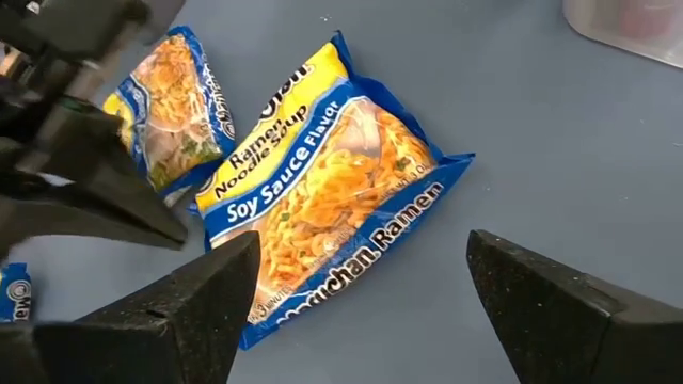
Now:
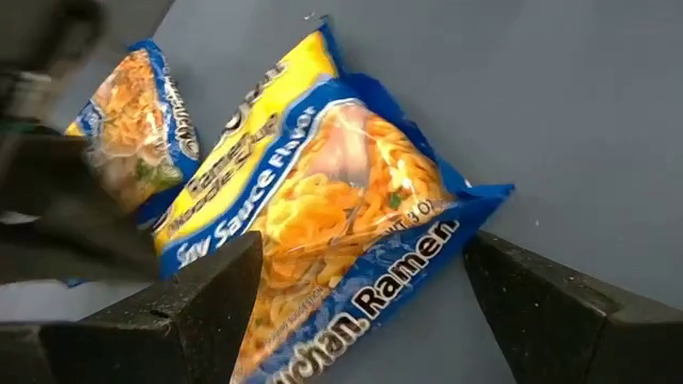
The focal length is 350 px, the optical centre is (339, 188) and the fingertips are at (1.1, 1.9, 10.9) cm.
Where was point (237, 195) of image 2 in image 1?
[277, 166]
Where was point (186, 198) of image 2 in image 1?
[229, 168]
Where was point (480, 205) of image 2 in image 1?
[455, 166]
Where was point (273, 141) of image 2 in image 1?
[305, 126]
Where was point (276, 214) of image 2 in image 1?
[314, 178]
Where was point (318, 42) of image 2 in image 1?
[333, 51]
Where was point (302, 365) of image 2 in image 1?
[334, 283]
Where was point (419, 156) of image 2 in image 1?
[414, 137]
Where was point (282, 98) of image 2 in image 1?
[309, 94]
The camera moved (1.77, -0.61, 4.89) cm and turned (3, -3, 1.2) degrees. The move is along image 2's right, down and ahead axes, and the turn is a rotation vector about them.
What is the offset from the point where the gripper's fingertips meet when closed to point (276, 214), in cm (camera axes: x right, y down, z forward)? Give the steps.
In image 1: (314, 178)
Lens distortion: small
Without the rotation = (314, 178) rotated by (-3, 3, -1.2) degrees = (332, 197)
Disparity in x = 332 - 276 = 56 px
Pixels from centre = 332 - 339 = -7 px
Depth = (focal length · move right - pixels from centre · move ahead) / disparity = (350 · 1.77 - (-7) · 4.89) / 56 = (619.5 - (-34.23)) / 56 = 653.73 / 56 = 11.7 cm
Right of the camera = (x - centre x) · depth / focal length = (276 - 339) · 11.7 / 350 = -2.1 cm
Down from the camera = (y - centre y) · depth / focal length = (214 - 188) · 11.7 / 350 = 0.9 cm
Offset = (right, down, depth) - fingertips = (-2.1, 0.9, 11.7) - (1.1, 1.9, 10.9) = (-3.2, -1.0, 0.8) cm
Between the fingers? maybe
